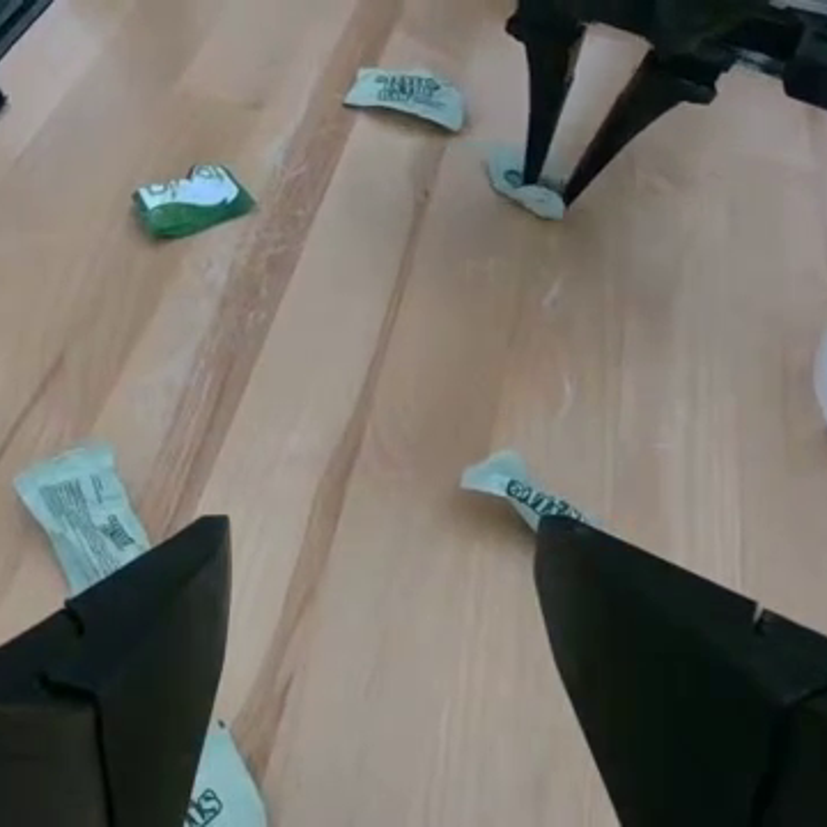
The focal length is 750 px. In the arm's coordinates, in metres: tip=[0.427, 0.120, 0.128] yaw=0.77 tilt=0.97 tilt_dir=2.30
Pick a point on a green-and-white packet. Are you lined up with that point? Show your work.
Green-and-white packet: at (72, 492)
Going straight down, the gripper lands at: (317, 740)
Gap right in the image ≈ -0.081 m
Gap up in the image ≈ 0.073 m
Image right, in the arm's axes = (cos(yaw), sin(yaw)) = (cos(0.77), sin(0.77)) = (0.718, 0.696)
Image up, in the arm's axes = (-sin(yaw), cos(yaw)) = (-0.696, 0.718)
Move = gap right × image right + gap up × image up = -0.081 × (0.718, 0.696) + 0.073 × (-0.696, 0.718) = (-0.109, -0.004) m
New position = tip + move = (0.427, 0.120) + (-0.109, -0.004) = (0.318, 0.116) m
Length of the move = √((-0.109)² + (-0.004)²) = 0.109 m
Lined up (within 0.02 m)? 0.109 ≥ 0.02, so no
